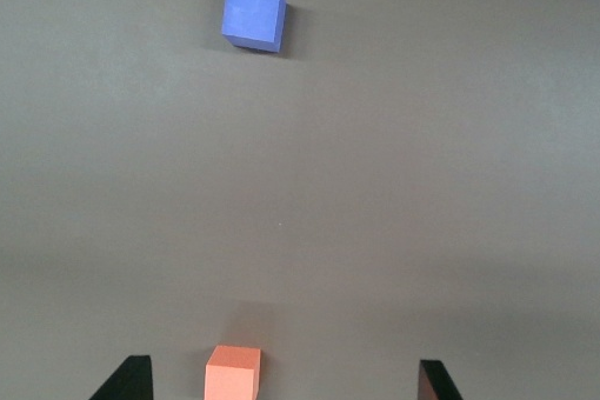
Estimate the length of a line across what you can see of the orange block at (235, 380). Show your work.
Real span ~ 6.8 cm
Endpoints: (205, 378), (259, 382)
Apparent span = sqrt((259 - 205)**2 + (382 - 378)**2) = 54 px
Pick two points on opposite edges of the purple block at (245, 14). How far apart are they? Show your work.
Real span ~ 7.2 cm
Endpoints: (222, 11), (285, 20)
Apparent span = sqrt((285 - 222)**2 + (20 - 11)**2) = 64 px
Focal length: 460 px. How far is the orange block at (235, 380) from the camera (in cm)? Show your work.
Distance from the camera = focal length * real span / apparent span = 460 * 6.8 / 54 = 57.9 cm
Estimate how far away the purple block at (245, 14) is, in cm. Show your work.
Distance from the camera = focal length * real span / apparent span = 460 * 7.2 / 64 = 51.8 cm
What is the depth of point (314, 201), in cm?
59.2
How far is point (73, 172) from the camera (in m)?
0.590
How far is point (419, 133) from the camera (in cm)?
58.0
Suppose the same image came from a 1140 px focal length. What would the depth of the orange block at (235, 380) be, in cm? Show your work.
Distance from the camera = focal length * real span / apparent span = 1140 * 6.8 / 54 = 143.6 cm
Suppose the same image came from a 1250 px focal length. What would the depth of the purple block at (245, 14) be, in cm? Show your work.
Distance from the camera = focal length * real span / apparent span = 1250 * 7.2 / 64 = 140.6 cm
